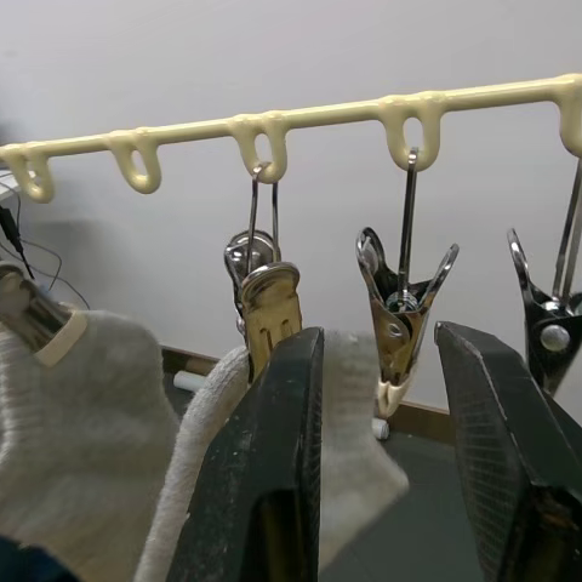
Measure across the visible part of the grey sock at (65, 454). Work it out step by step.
Physical size ≈ 8.4 cm
Endpoints: (43, 547), (99, 312)
Size in the image = sqrt((99 - 43)^2 + (547 - 312)^2) = 242 px
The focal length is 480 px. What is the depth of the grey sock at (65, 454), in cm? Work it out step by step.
Depth = focal length * physical size / size in the image = 480 * 8.4 / 242 = 16.7 cm
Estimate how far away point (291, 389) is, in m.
0.075
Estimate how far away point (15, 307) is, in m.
0.164
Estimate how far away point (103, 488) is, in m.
0.178
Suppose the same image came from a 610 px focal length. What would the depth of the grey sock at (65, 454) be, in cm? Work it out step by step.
Depth = focal length * physical size / size in the image = 610 * 8.4 / 242 = 21.2 cm
